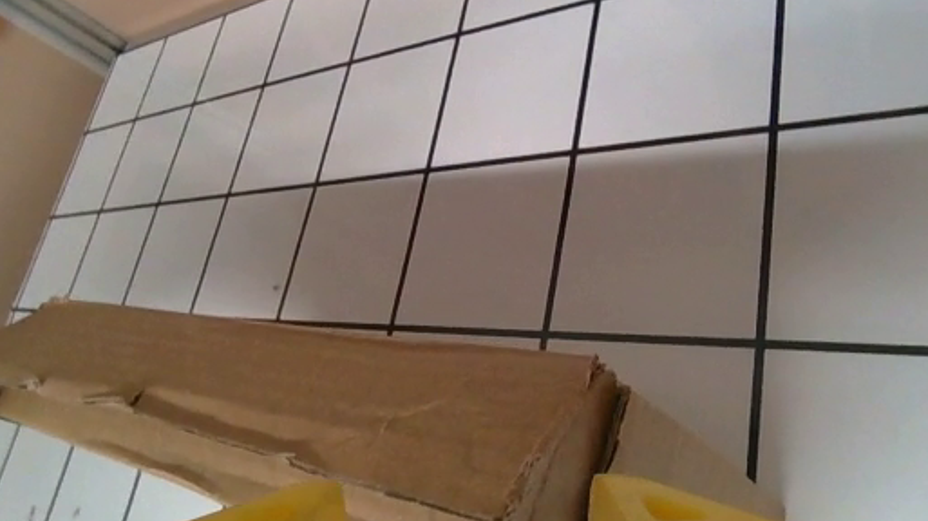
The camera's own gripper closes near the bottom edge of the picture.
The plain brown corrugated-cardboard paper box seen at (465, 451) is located 4.5 centimetres from the end effector's fingertips.
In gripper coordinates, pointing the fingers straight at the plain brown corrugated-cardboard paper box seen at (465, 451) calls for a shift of 0.1 centimetres right and 2.4 centimetres down.
